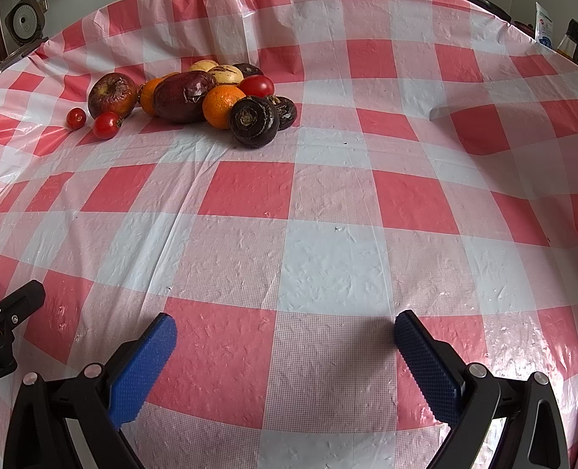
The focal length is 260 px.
(1) is pixel (396, 210) nearer to camera compared to pixel (393, 441)
Reply YES or NO.
Solution: NO
(2) Looking at this photo, what's the depth of pixel (294, 367)? I need it in centimetres.
Solution: 10.2
(3) Need the closer of pixel (476, 275) and pixel (376, 104) to the camera.
Solution: pixel (476, 275)
(4) How far would I have to move to get from pixel (393, 441) to pixel (476, 275) in a straight line? I need it in centimetres.
Solution: 10.5
(5) Does pixel (177, 398) or pixel (90, 195) sit farther from the camera?
Solution: pixel (90, 195)
(6) Using depth, how far is pixel (177, 398) from pixel (90, 195)? I need it in centimetres.
Solution: 18.0
